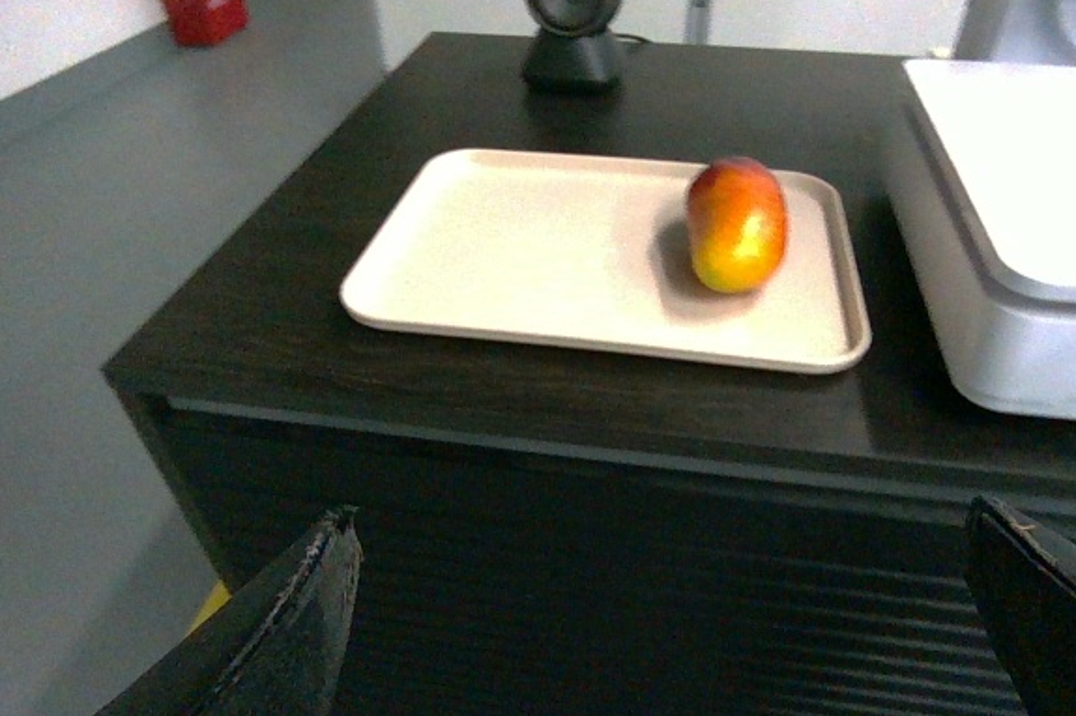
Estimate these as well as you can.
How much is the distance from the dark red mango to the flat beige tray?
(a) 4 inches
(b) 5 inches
(b) 5 inches

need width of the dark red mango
2 inches.

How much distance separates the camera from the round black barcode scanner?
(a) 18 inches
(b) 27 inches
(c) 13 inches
(b) 27 inches

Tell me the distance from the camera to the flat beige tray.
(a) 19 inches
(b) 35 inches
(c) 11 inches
(a) 19 inches

